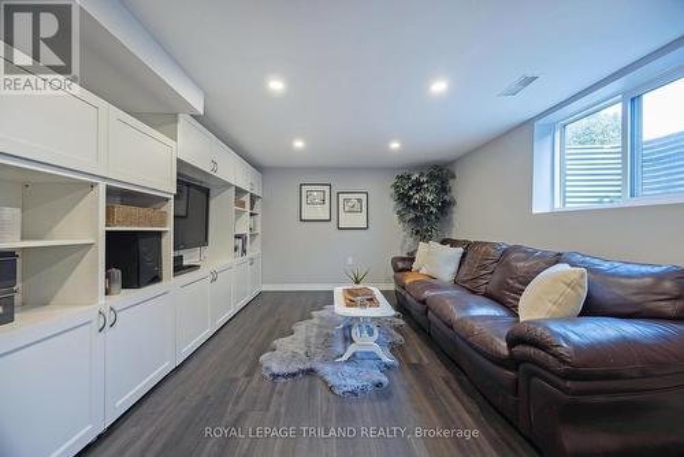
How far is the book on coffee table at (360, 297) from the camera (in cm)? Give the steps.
Opposite edges: (343, 297), (376, 297)
Actual size ≈ 32.1 cm
Apparent size = 376 − 343 = 33 px
Focal length ≈ 280 px
Depth = focal length × actual size / apparent size = 280 × 32.1 / 33 = 272.4 cm
